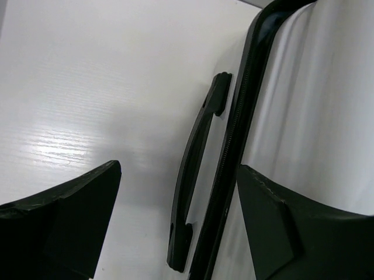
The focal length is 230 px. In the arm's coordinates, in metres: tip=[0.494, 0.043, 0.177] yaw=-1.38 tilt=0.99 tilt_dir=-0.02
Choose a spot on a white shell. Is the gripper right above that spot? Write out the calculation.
White shell: at (315, 117)
Going straight down, the gripper lands at: (144, 164)
Error right in the picture ≈ 0.062 m
Error up in the picture ≈ 0.030 m
Picture right, in the arm's axes = (cos(yaw), sin(yaw)) = (cos(-1.38), sin(-1.38)) = (0.190, -0.982)
Picture up, in the arm's axes = (-sin(yaw), cos(yaw)) = (0.982, 0.190)
Move = error right × picture right + error up × picture up = 0.062 × (0.190, -0.982) + 0.030 × (0.982, 0.190) = (0.041, -0.055) m
Target = tip + move = (0.494, 0.043) + (0.041, -0.055) = (0.535, -0.012) m
Length of the move = √(0.041² + (-0.055)²) = 0.069 m
Lined up (within 0.02 m)? 0.069 ≥ 0.02, so no
